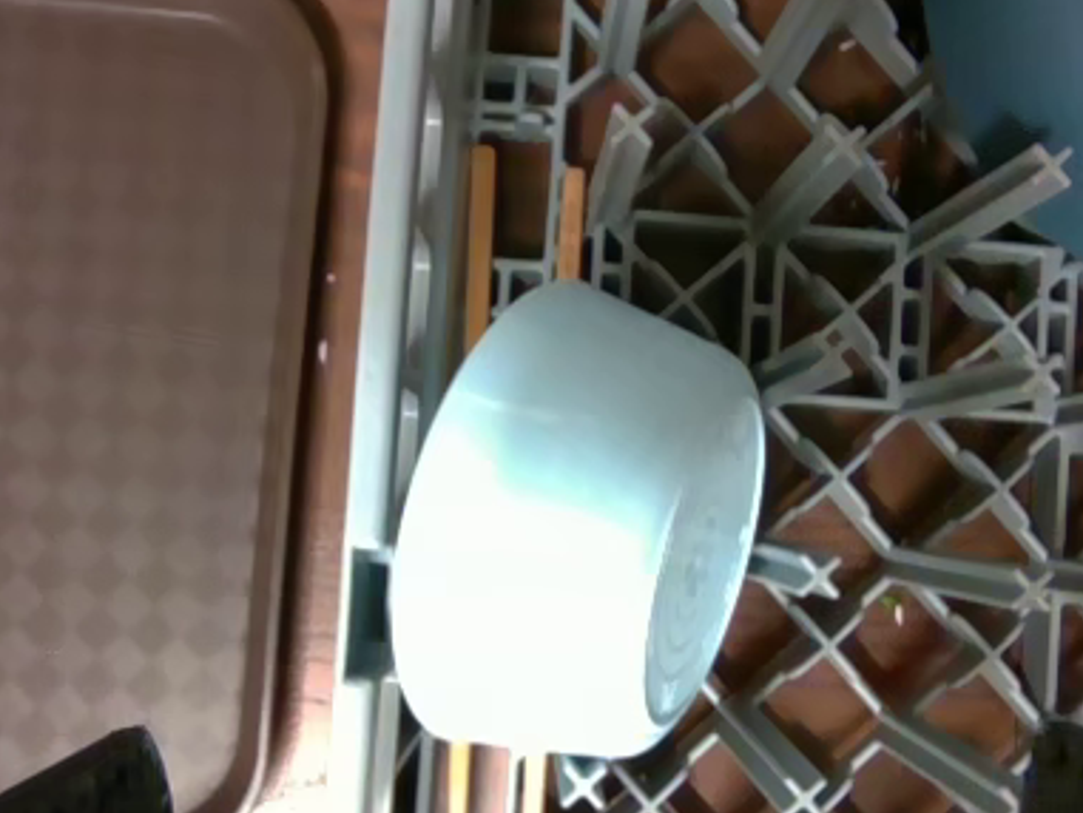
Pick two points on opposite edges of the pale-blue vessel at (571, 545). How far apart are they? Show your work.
True size ≈ 10.1 cm
Edge pixels: (505, 744), (649, 313)
Size in the image = √((649 - 505)² + (744 - 313)²) = 454 px
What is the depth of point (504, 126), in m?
0.298
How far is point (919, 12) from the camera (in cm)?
30.4
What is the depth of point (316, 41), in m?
0.307
